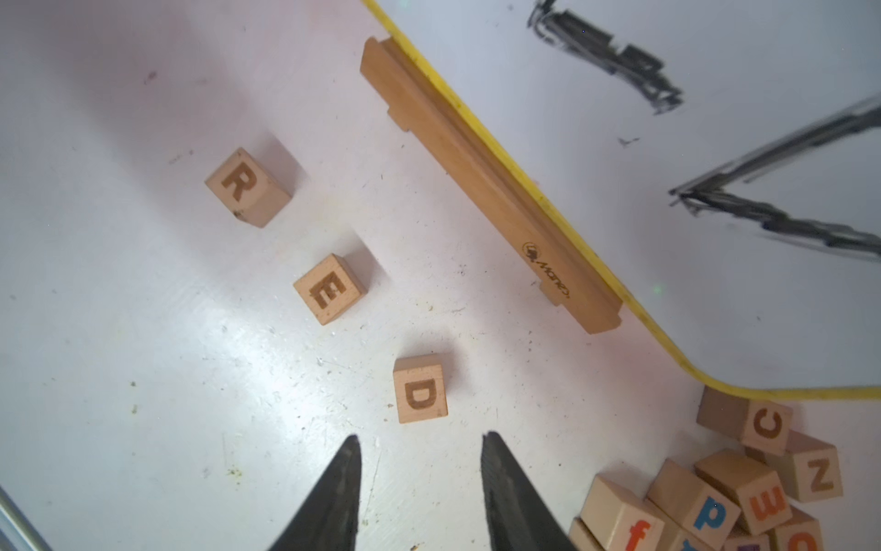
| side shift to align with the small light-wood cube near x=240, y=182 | 11.4 cm to the left |
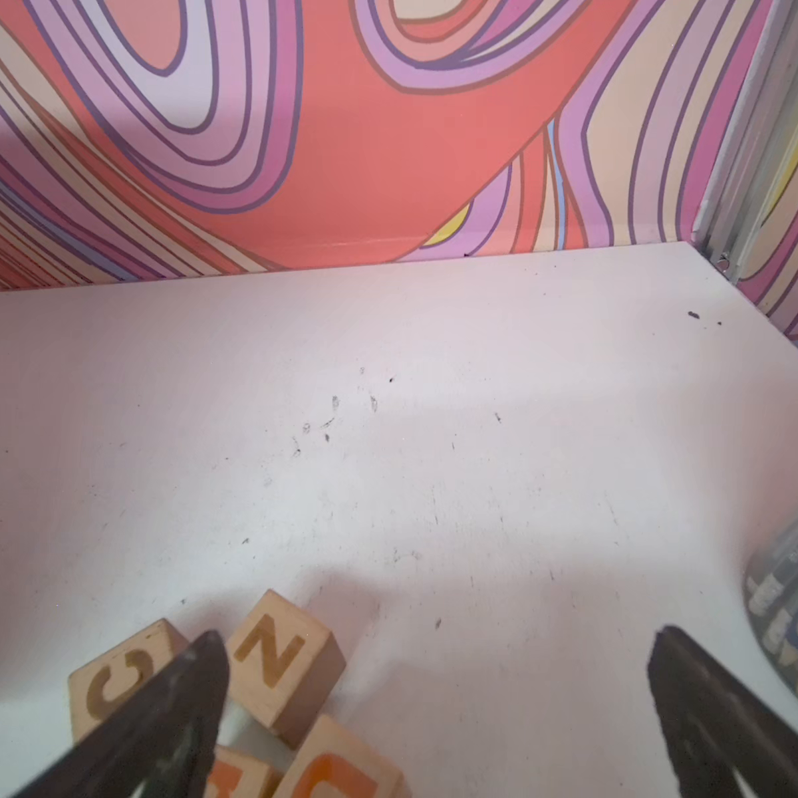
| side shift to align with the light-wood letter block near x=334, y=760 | 3.2 cm to the left |
